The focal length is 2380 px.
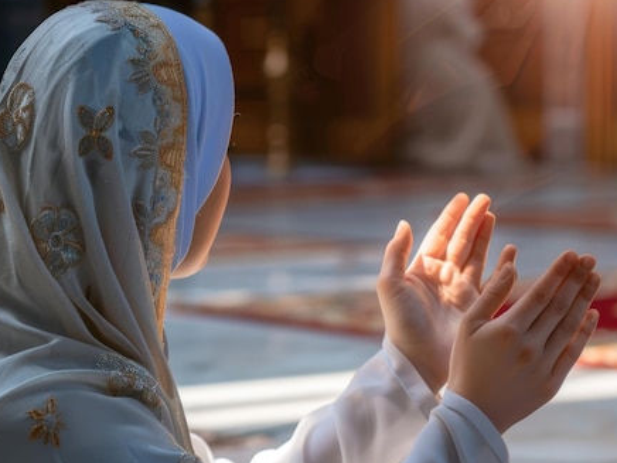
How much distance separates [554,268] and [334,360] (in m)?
2.55

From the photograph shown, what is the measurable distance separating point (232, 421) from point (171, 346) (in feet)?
3.22

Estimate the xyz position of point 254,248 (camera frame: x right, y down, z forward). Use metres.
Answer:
(-0.15, 0.05, 6.66)

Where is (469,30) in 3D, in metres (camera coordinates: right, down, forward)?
(0.79, -0.98, 11.65)

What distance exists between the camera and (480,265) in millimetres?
1666

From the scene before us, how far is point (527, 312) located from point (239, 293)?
3.92 metres

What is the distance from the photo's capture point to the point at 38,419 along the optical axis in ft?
4.02

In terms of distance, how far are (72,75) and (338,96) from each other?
12.1 m

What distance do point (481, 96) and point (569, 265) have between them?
1102 centimetres

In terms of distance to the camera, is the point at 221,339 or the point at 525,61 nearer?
the point at 525,61

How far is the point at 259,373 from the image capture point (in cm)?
371

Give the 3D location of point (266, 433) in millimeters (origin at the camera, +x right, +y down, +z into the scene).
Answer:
(-53, 255, 2996)

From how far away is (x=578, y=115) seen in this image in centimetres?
1243

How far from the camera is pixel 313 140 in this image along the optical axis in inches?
544

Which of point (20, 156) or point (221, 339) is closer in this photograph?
point (20, 156)

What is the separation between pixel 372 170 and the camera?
12274mm

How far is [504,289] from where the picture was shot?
53.7 inches

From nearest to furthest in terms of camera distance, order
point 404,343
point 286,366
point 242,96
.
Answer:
point 404,343, point 286,366, point 242,96

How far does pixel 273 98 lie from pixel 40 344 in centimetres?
1123

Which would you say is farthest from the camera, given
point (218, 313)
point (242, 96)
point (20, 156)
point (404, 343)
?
point (242, 96)

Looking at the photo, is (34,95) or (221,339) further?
(221,339)

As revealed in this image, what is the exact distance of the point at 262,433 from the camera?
2995 mm

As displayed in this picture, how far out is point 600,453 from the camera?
2828 mm
